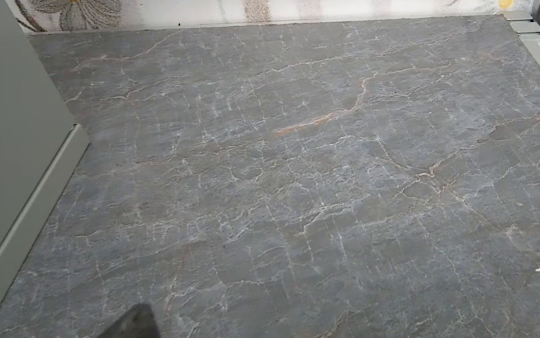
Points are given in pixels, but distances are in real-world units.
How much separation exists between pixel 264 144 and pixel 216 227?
0.256 feet

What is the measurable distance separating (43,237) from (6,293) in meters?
0.036

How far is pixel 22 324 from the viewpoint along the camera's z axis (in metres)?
0.277

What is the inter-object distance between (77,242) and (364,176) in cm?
20.3

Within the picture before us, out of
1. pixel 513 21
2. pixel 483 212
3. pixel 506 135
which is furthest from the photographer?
pixel 513 21

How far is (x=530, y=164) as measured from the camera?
0.281 metres

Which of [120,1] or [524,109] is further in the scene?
[120,1]

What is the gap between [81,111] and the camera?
40.0 centimetres

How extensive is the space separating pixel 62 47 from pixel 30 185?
226mm

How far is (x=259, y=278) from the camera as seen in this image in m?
0.266

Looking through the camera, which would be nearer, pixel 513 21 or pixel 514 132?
pixel 514 132

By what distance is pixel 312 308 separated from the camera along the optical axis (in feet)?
0.813

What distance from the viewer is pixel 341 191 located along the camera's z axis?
0.971 ft

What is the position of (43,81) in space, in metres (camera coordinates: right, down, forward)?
(-0.159, -0.062, 0.318)

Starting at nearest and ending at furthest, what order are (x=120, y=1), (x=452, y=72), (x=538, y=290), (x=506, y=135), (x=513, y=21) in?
1. (x=538, y=290)
2. (x=506, y=135)
3. (x=452, y=72)
4. (x=513, y=21)
5. (x=120, y=1)

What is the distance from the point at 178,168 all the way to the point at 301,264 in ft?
0.427

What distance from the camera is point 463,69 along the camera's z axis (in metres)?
0.364

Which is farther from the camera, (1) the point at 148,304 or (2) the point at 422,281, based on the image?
(1) the point at 148,304

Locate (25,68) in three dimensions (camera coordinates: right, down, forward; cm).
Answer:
(-16.2, -6.7, 30.0)

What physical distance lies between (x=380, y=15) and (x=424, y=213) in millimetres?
307

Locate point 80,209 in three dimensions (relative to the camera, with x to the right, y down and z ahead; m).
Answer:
(-0.131, 0.023, 0.326)

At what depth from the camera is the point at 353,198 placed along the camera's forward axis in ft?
0.952

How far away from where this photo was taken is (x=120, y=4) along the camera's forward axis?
517 millimetres
